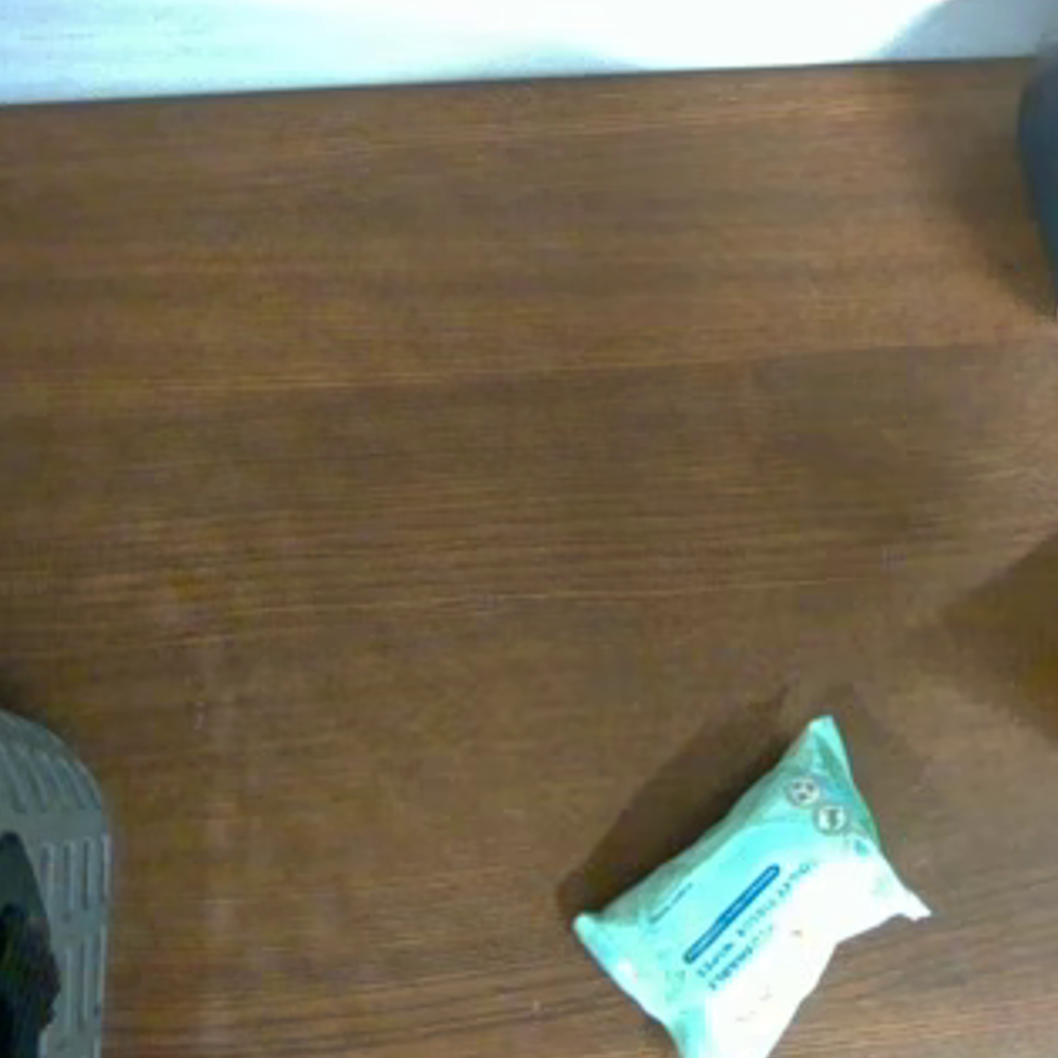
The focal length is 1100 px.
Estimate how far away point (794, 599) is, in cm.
47.6
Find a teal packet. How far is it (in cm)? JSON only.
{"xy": [713, 942], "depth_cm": 41.6}
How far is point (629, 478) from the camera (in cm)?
48.2
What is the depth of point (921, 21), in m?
0.508
